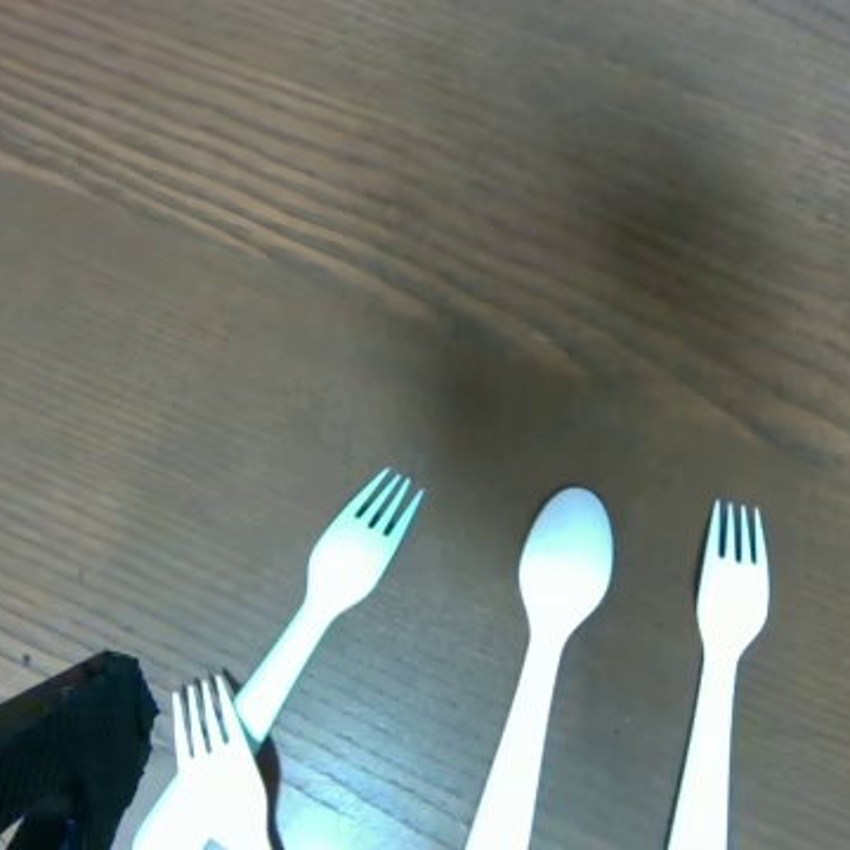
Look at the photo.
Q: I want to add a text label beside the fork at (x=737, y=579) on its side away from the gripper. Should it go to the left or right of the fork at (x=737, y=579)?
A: right
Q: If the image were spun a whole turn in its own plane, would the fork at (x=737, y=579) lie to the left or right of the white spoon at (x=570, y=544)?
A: right
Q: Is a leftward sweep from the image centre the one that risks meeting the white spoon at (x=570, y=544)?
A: no
